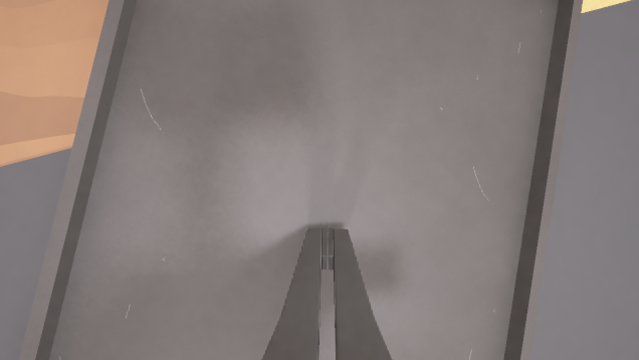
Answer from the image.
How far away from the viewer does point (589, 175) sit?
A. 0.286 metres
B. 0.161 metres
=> B. 0.161 metres
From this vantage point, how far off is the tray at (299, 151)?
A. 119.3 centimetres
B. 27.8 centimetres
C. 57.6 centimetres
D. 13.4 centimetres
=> D. 13.4 centimetres
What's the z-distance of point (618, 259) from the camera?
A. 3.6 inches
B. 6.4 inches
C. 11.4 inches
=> B. 6.4 inches
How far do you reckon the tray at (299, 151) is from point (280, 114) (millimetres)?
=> 17 millimetres
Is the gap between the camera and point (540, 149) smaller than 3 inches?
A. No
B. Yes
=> A. No
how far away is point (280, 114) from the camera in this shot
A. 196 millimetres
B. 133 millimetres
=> B. 133 millimetres
